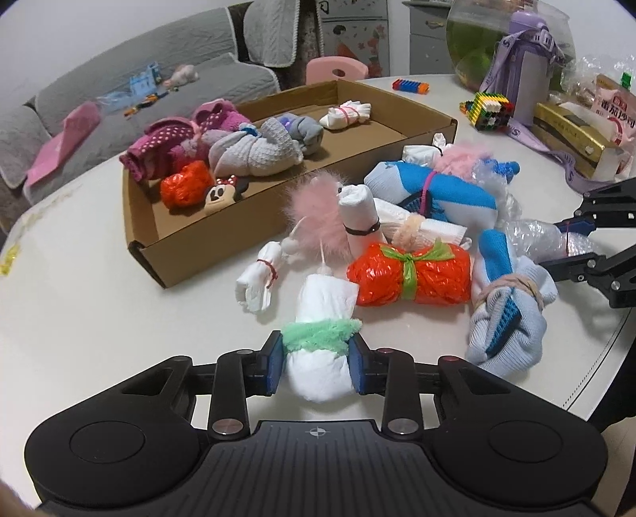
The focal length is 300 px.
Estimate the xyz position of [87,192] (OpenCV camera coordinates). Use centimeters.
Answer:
(-37.4, -13.0, 36.7)

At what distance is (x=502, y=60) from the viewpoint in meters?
0.299

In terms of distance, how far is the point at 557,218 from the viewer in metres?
0.232

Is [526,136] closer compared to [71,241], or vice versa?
[71,241]

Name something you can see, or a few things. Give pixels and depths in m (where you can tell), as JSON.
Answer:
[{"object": "green band", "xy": [320, 335]}, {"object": "cardboard box", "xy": [198, 245], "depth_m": 0.209}]

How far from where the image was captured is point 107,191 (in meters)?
0.354

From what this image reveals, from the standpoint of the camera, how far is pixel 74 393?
6.29 inches

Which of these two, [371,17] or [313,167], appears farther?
[371,17]

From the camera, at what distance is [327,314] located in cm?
15.2

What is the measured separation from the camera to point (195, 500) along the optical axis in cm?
3.7

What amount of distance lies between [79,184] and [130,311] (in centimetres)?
39.3

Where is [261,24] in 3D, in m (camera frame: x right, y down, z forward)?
(-0.235, -1.030, 0.914)

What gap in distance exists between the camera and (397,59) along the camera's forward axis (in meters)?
1.286

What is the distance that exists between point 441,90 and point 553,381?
1.878 ft

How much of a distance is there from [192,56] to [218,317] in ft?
5.281

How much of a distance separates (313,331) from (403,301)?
0.250 feet

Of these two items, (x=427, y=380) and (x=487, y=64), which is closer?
(x=427, y=380)

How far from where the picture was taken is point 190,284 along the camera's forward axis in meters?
0.218
